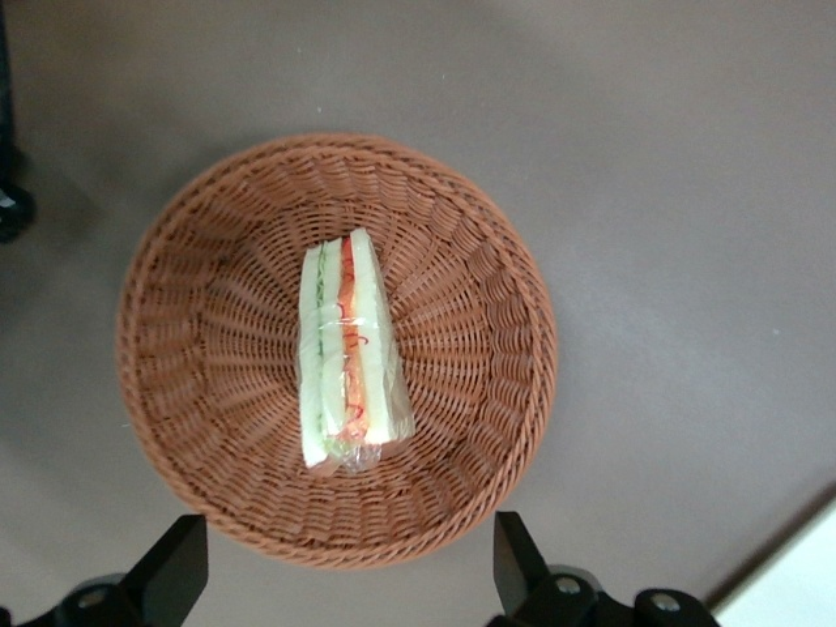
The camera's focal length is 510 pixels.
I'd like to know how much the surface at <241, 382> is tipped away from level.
7 deg.
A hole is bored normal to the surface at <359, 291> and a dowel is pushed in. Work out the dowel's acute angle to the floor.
41 deg.
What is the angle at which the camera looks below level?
82 deg.
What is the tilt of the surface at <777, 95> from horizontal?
0 deg.
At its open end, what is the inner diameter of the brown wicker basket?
27.5 cm.
